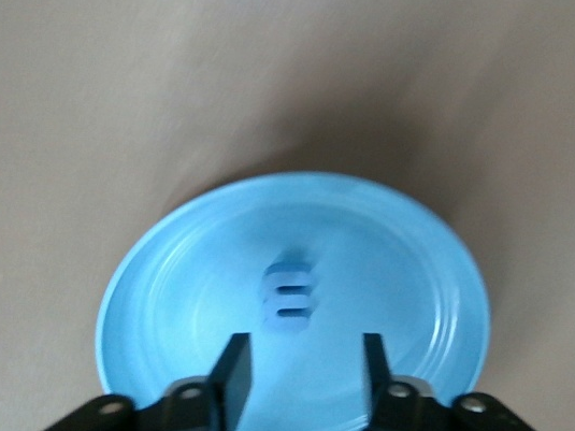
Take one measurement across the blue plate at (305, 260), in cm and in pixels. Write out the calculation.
Actual size ~ 19.0 cm
Edges: (100, 309), (488, 313)
Size in the image = sqrt((488 - 100)**2 + (313 - 309)**2) = 388 px
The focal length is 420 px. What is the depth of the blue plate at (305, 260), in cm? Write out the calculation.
Depth = focal length * actual size / size in the image = 420 * 19.0 / 388 = 20.6 cm
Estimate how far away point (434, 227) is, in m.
0.198
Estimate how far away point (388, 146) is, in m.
0.205
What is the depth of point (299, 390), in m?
0.237
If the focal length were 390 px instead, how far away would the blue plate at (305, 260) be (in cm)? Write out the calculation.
Depth = focal length * actual size / size in the image = 390 * 19.0 / 388 = 19.1 cm
